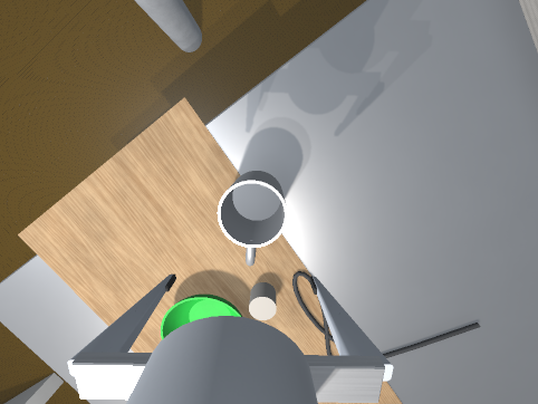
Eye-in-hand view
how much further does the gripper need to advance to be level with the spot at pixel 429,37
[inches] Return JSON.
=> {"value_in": 6.3}
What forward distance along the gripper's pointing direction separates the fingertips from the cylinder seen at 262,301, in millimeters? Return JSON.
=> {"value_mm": 134}
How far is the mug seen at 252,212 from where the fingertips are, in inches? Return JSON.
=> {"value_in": 6.5}
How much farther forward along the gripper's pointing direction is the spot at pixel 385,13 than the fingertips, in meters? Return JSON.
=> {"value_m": 0.163}
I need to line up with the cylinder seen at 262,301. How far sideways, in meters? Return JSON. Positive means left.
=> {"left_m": -0.015}
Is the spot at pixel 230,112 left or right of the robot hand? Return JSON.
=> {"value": "left"}
